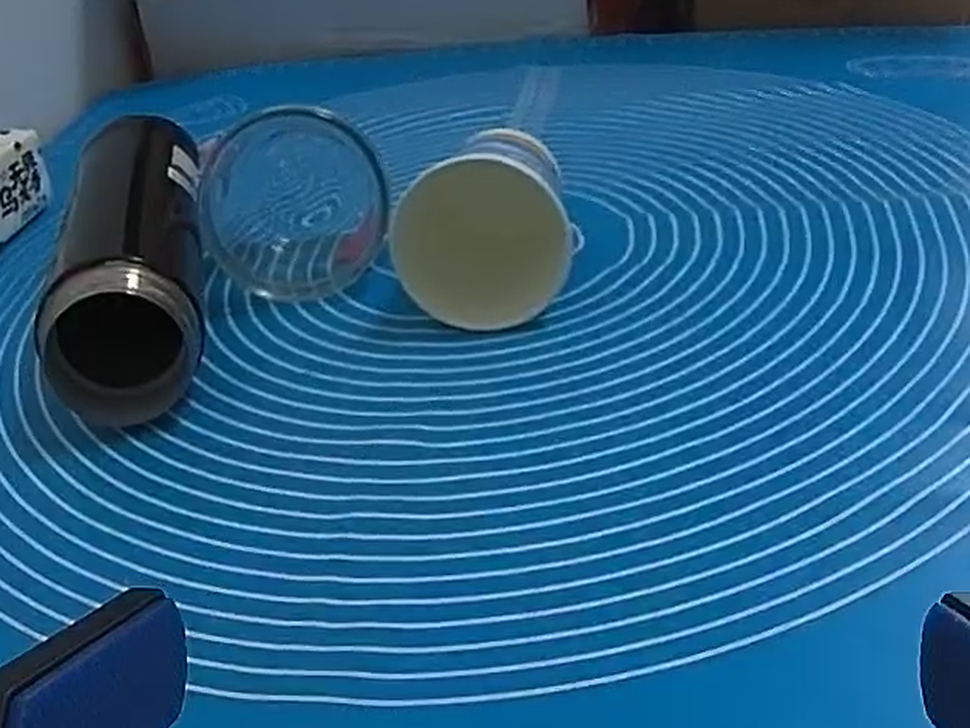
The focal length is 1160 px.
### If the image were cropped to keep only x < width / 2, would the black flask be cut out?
no

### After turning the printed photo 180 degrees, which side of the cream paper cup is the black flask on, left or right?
right

